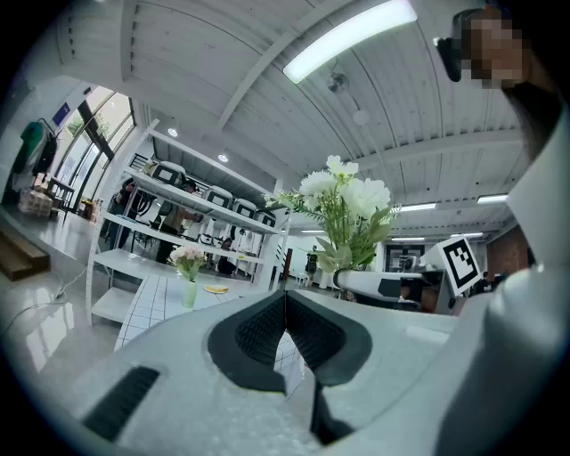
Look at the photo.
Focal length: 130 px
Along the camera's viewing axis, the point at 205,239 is 5.20 m out.
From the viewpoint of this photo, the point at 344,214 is 0.20 m away.
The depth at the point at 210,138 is 1.84 m.
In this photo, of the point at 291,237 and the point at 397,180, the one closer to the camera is the point at 397,180.
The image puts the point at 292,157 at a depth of 2.41 m.
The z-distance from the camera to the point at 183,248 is 0.49 m.
